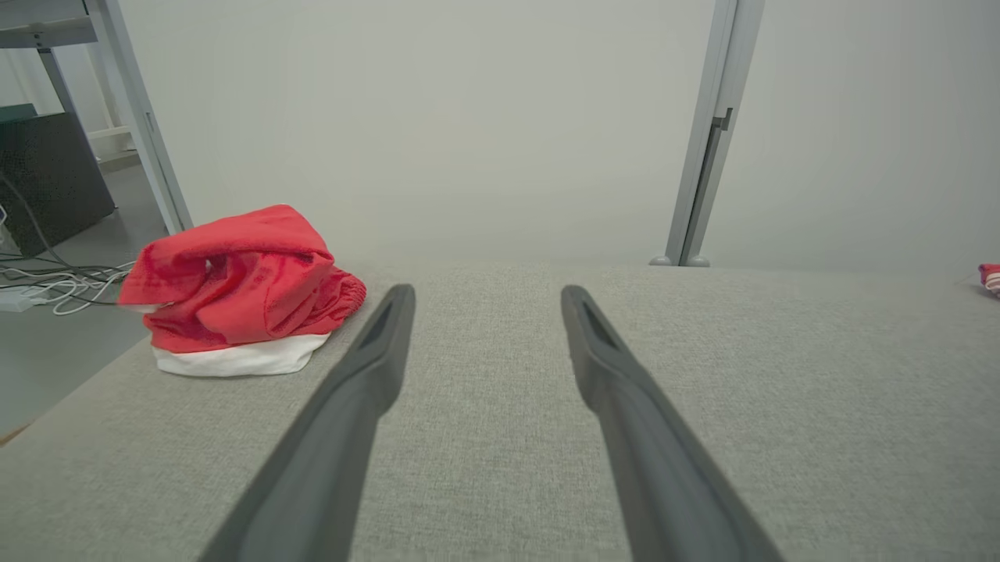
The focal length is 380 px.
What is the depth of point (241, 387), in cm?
26.7
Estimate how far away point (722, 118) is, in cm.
60.1
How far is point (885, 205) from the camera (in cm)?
63.1
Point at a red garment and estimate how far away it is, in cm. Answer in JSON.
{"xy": [272, 293], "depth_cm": 25.9}
